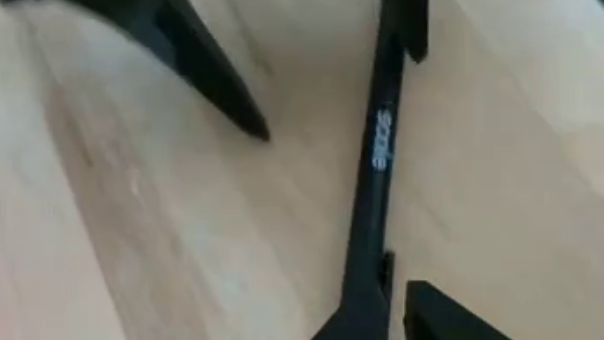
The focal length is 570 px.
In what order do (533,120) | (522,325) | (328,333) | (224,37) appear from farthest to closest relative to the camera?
1. (224,37)
2. (533,120)
3. (522,325)
4. (328,333)

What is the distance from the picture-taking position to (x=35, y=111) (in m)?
0.191

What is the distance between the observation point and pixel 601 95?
0.181m

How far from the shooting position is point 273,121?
18.4 centimetres

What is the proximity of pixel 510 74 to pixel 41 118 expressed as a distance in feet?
0.507

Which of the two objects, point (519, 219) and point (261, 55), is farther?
point (261, 55)

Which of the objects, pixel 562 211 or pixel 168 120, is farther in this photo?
pixel 168 120

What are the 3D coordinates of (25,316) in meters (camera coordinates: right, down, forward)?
(-0.078, 0.041, 0.162)

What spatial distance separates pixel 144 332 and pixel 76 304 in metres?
0.022

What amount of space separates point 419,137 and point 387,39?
1.43 inches

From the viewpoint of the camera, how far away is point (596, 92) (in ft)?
0.596

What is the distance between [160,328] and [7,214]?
6.1cm

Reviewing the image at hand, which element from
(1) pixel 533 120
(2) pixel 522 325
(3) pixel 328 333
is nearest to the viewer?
(3) pixel 328 333

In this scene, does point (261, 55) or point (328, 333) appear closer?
point (328, 333)

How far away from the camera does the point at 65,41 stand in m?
0.203

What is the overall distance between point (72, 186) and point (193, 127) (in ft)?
0.135

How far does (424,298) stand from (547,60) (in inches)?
4.98

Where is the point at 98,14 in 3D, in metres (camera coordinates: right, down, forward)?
(-0.050, -0.038, 0.146)

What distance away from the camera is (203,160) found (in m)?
0.179

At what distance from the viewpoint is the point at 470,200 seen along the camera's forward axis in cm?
16.9

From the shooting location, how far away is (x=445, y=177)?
173 mm

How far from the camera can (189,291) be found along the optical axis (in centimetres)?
16.3

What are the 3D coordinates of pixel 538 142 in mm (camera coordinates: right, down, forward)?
(75, -9, 175)
